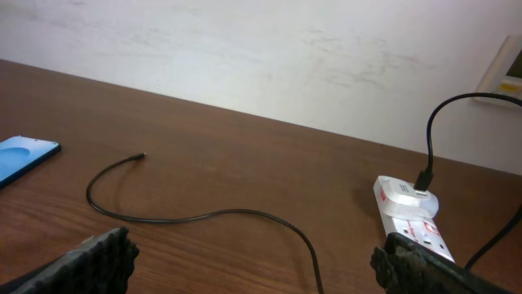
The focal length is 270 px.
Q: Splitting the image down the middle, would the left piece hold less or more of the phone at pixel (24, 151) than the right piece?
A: more
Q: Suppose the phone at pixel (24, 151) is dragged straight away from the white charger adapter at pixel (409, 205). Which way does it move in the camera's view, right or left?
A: left
